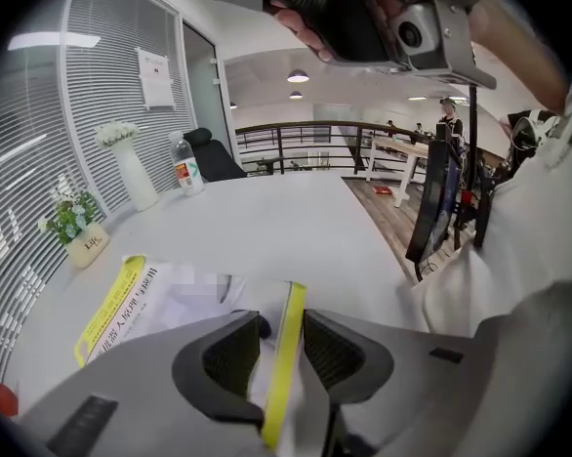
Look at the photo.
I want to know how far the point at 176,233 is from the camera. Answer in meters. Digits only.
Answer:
0.24
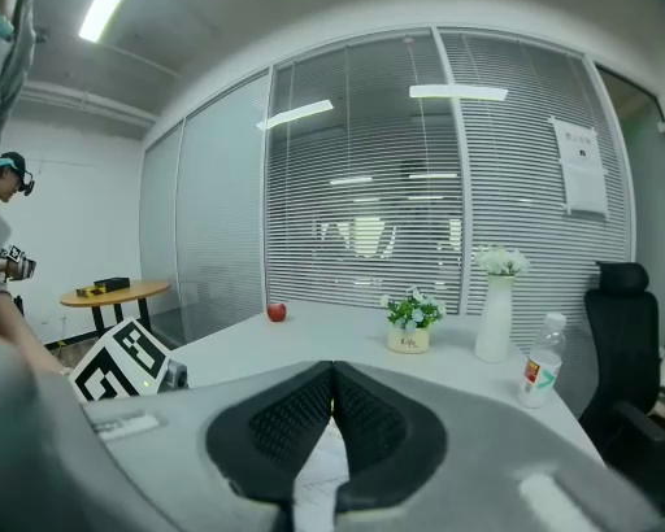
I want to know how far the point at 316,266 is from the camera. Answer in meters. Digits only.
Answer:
1.08
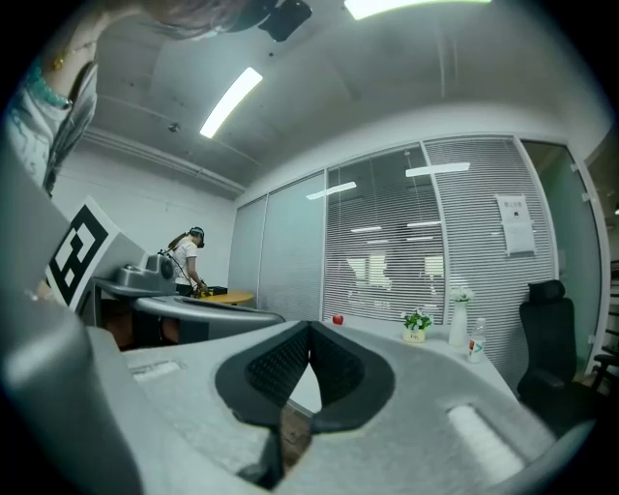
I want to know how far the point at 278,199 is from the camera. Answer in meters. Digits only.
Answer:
2.28
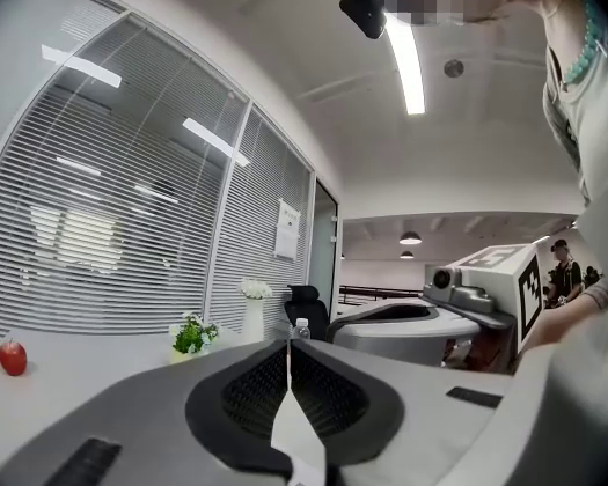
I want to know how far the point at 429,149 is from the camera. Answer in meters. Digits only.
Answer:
2.53
